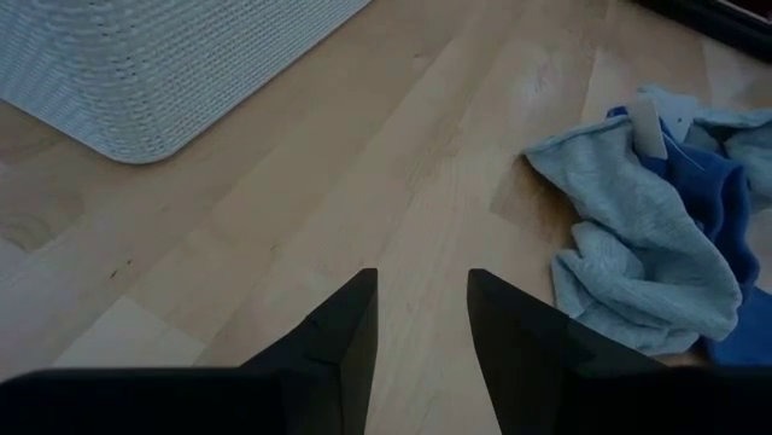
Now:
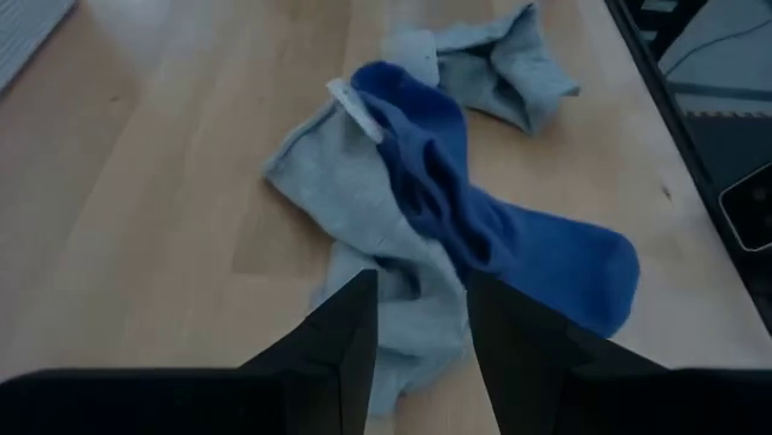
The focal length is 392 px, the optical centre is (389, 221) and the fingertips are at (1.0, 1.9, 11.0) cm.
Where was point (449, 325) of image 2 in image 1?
[713, 308]
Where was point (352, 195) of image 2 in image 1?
[632, 188]
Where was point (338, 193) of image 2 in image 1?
[610, 184]
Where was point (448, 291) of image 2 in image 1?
[719, 283]
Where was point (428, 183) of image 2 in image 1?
[718, 199]
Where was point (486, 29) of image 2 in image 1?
[740, 116]
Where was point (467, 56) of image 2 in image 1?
[705, 133]
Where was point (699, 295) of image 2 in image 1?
out of view
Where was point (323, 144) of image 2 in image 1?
[602, 146]
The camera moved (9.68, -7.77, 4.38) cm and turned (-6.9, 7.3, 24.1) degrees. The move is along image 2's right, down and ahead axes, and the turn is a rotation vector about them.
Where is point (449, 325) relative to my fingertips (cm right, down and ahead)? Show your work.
In image 1: (713, 308)
Lens distortion: small
Without the rotation = (713, 308) rotated by (6.9, -7.3, -24.1) degrees = (635, 139)
Disparity in x = 635 - 449 = 186 px
Pixels from centre = 635 - 389 = 246 px
Depth = (focal length * move right - pixels from centre * move ahead) / disparity = (392 * 9.68 - 246 * 4.38) / 186 = (3794.56 - 1077.48) / 186 = 2717.08 / 186 = 14.6 cm
Right of the camera = (x - centre x) * depth / focal length = (449 - 389) * 14.6 / 392 = 2.2 cm
Down from the camera = (y - centre y) * depth / focal length = (325 - 221) * 14.6 / 392 = 3.9 cm
Offset = (right, down, depth) - fingertips = (2.2, 3.9, 14.6) - (1.0, 1.9, 11.0) = (1.2, 2.0, 3.6) cm
If I closed now, would that point be between the fingertips? no
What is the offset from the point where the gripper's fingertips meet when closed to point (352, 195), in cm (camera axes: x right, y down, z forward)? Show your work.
In image 1: (632, 188)
Lens distortion: small
Without the rotation = (632, 188) rotated by (6.9, -7.3, -24.1) degrees = (533, 61)
Disparity in x = 533 - 352 = 181 px
Pixels from centre = 533 - 389 = 144 px
Depth = (focal length * move right - pixels from centre * move ahead) / disparity = (392 * 9.68 - 144 * 4.38) / 181 = (3794.56 - 630.72) / 181 = 3163.84 / 181 = 17.5 cm
Right of the camera = (x - centre x) * depth / focal length = (352 - 389) * 17.5 / 392 = -1.7 cm
Down from the camera = (y - centre y) * depth / focal length = (195 - 221) * 17.5 / 392 = -1.2 cm
Offset = (right, down, depth) - fingertips = (-1.7, -1.2, 17.5) - (1.0, 1.9, 11.0) = (-2.7, -3.1, 6.5) cm
If I closed now, would that point be between the fingertips? no
